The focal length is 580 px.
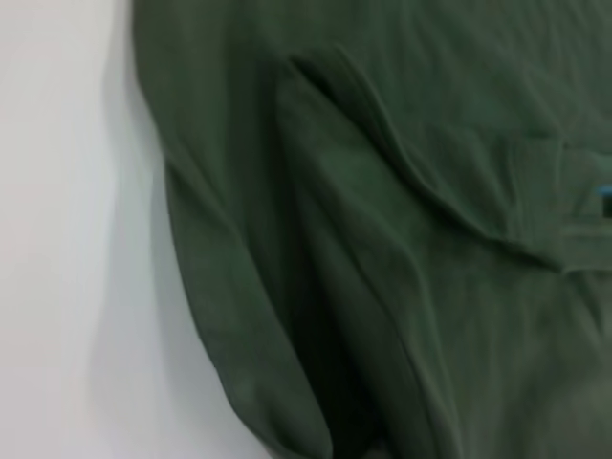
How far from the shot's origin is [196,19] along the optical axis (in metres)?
0.231

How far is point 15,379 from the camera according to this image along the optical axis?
17.1cm

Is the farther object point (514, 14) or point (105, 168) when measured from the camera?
point (514, 14)

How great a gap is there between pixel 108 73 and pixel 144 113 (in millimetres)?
18

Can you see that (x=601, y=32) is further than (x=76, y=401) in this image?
Yes

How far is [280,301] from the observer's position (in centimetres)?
22.3

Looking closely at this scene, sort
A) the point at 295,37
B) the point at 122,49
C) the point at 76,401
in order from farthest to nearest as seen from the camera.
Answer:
the point at 295,37
the point at 122,49
the point at 76,401

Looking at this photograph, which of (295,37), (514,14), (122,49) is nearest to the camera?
(122,49)

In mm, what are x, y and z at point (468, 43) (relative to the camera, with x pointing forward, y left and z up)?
(317, -91, 103)

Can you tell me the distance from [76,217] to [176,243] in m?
0.034

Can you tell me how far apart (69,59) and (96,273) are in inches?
2.99

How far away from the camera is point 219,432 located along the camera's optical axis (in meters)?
0.197

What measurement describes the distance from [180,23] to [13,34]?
60mm

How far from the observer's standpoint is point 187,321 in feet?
0.663

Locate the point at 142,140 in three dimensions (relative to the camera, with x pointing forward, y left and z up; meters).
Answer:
(0.210, 0.056, 0.034)

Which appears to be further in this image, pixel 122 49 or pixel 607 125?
pixel 607 125

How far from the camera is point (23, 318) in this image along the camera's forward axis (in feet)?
0.578

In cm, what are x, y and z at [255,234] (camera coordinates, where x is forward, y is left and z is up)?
(22.5, 1.7, 0.0)

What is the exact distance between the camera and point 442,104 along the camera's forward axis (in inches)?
11.81

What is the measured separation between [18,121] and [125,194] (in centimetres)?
4.0

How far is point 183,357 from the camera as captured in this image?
198mm

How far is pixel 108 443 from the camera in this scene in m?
0.179

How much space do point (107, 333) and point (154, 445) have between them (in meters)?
0.038
